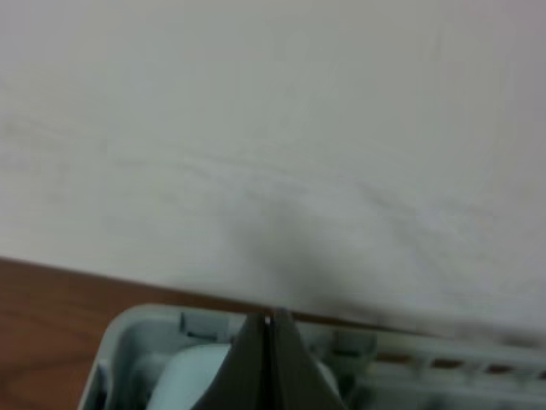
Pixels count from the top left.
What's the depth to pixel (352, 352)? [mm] Its depth is about 258 mm.
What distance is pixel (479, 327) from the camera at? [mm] I'd say 370 mm.
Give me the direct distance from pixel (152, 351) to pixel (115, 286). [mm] Straight line: 139 mm.
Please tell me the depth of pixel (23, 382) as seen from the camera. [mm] About 279 mm from the camera.
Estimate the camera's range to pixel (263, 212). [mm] Looks like 306 mm.
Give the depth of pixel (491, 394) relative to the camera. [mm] 277 mm from the camera.
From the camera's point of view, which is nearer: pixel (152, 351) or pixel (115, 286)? Pixel (152, 351) is the nearer one.
